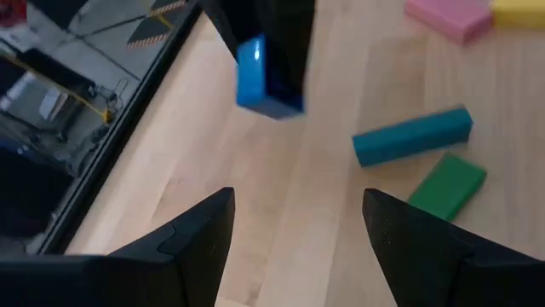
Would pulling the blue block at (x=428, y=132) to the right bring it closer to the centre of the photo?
no
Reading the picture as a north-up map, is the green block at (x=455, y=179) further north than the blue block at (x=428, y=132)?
no
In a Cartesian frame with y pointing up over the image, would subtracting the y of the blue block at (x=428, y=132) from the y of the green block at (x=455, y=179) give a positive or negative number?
negative
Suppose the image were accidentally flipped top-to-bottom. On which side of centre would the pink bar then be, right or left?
right
